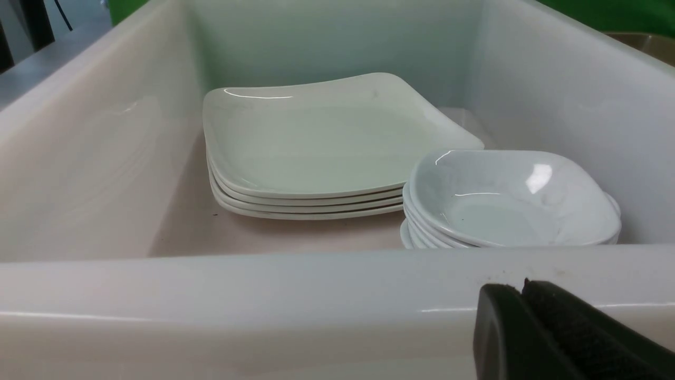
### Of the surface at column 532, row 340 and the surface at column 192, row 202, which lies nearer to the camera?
The surface at column 532, row 340

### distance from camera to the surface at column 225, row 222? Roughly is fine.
16 in

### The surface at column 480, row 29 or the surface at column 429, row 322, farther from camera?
The surface at column 480, row 29

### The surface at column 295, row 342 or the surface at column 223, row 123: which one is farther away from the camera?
The surface at column 223, row 123

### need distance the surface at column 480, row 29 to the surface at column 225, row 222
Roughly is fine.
15 in

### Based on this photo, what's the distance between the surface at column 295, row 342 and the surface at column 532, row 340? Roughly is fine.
2 in

